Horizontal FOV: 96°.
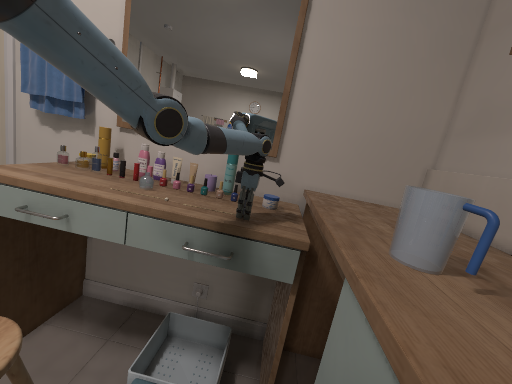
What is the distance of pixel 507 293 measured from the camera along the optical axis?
1.226 feet

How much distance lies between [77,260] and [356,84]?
1.646m

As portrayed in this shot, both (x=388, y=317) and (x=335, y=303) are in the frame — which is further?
(x=335, y=303)

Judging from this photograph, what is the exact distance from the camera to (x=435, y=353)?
8.37 inches

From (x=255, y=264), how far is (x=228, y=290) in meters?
0.660

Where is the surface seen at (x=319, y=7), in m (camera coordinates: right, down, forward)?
(0.267, -0.776, 0.974)

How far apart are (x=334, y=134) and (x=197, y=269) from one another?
0.973m

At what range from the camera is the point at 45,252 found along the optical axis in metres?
1.049

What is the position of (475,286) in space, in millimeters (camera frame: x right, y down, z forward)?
(357, 154, 377)

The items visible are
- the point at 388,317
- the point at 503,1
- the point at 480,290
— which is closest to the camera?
the point at 388,317

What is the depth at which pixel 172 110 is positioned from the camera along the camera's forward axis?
435 millimetres

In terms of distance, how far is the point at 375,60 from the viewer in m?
0.986

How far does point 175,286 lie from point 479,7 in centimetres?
185.9

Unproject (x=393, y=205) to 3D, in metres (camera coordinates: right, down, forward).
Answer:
(0.641, 0.063, 1.080)

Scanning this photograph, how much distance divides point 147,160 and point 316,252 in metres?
0.900

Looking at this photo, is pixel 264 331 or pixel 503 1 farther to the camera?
pixel 264 331

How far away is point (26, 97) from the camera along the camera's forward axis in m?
1.181

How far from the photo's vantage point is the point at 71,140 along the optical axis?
119.5 cm

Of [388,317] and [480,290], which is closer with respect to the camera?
[388,317]

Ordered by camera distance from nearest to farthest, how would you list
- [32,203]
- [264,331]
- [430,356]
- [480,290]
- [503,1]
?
1. [430,356]
2. [480,290]
3. [32,203]
4. [503,1]
5. [264,331]

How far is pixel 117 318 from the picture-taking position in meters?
1.224

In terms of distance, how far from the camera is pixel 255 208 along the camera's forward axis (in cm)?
90.3

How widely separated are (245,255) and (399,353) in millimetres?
498
